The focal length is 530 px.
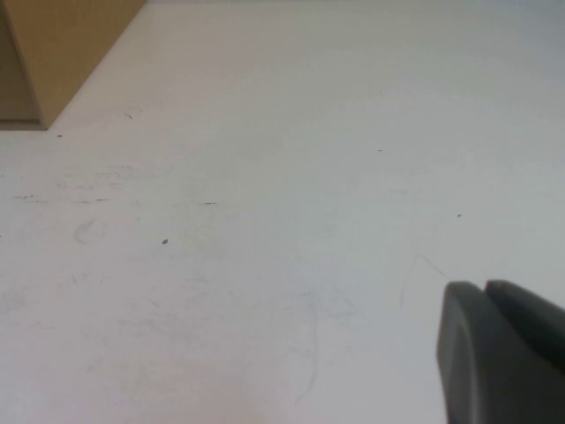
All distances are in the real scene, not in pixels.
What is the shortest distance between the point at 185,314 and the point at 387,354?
4.50 inches

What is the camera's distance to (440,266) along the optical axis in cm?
32.9

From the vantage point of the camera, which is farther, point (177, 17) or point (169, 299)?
point (177, 17)

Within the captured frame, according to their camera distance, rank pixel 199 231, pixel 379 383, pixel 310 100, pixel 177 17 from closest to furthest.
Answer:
pixel 379 383, pixel 199 231, pixel 310 100, pixel 177 17

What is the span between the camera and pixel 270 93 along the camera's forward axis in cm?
51.9

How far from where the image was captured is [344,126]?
0.465m

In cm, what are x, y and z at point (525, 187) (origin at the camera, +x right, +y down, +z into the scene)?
(18.0, -2.2, 38.8)

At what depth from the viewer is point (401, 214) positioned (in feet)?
1.211

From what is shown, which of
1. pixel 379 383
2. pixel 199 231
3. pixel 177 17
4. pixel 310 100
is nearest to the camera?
pixel 379 383

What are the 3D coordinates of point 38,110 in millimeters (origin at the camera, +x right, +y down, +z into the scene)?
(-202, -92, 459)

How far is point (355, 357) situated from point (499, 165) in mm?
216

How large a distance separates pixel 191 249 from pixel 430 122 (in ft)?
0.806

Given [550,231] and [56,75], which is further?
[56,75]

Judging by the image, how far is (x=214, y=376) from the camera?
273mm

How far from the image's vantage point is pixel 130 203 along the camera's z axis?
0.389m

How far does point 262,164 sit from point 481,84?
24.4cm

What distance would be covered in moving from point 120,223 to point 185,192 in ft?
0.175

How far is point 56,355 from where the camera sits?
287mm

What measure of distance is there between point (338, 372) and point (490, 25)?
0.523m

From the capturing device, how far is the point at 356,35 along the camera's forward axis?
0.624 metres

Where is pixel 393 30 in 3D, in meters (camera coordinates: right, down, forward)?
(0.139, -0.221, 0.633)

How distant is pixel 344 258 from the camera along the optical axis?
13.28 inches

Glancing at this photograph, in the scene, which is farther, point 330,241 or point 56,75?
point 56,75
